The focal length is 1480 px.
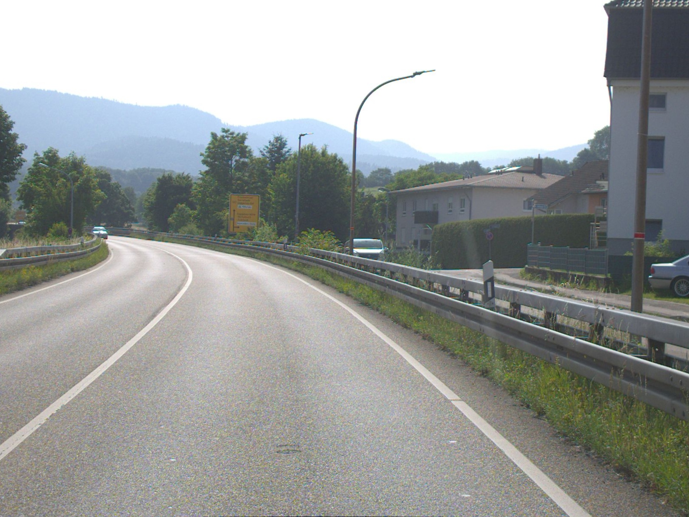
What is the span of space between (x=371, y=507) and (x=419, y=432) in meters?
3.22

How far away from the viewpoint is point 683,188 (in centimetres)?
5585

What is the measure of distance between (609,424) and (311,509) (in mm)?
2851

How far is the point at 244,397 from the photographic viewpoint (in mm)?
14031

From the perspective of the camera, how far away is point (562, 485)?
9.21m

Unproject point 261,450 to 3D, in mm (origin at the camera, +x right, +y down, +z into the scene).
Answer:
(-593, 1359, 10545)

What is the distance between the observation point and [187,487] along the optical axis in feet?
29.4

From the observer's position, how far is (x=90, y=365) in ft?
55.9

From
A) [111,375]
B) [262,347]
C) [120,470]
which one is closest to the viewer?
[120,470]

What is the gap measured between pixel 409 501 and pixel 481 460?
1.55 metres

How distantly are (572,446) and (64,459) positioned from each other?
12.2 ft

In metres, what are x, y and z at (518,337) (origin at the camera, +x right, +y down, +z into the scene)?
(1.83, 0.83, 15.62)

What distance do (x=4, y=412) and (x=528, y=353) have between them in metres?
6.08

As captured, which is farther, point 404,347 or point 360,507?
point 404,347

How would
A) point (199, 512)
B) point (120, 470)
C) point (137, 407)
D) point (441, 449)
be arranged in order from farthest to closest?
point (137, 407)
point (441, 449)
point (120, 470)
point (199, 512)

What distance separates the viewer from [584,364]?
495 inches

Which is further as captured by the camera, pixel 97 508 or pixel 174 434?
pixel 174 434

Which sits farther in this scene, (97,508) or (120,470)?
(120,470)

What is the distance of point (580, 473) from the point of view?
9.68m

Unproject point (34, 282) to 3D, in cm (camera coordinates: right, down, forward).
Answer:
(-817, 64, 3870)

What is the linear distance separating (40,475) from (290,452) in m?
1.95

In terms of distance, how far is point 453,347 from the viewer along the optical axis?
19.5 metres

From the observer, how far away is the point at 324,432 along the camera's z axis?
37.7ft
